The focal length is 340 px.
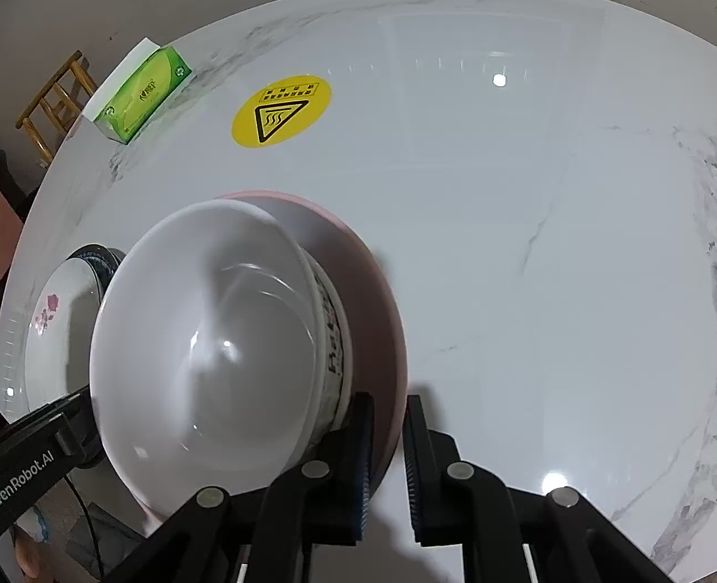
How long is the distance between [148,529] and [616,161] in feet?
1.499

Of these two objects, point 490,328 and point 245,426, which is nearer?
point 245,426

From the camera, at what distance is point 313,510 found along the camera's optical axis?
0.066m

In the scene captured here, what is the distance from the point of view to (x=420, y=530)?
0.061 meters

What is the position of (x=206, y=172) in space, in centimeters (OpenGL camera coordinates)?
(-13.5, 10.6, -27.0)

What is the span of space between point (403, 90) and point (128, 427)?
294mm

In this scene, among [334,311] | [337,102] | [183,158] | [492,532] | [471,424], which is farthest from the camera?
[183,158]

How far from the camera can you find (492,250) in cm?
18.9

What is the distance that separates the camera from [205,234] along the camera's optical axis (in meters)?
0.129

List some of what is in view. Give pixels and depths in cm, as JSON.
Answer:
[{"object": "white marble table", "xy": [558, 260], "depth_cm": 17.8}, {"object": "white bowl", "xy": [212, 328], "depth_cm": 14.9}]

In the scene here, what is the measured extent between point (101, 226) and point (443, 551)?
1.398ft

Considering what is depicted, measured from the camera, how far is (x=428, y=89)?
9.61 inches

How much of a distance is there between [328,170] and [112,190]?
0.284 metres

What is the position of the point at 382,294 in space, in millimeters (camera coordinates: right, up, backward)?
(8, -1, -117)

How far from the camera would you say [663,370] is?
0.459 ft

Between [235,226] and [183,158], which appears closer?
[235,226]

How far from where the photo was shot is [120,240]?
0.277 meters

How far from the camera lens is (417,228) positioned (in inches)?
8.03
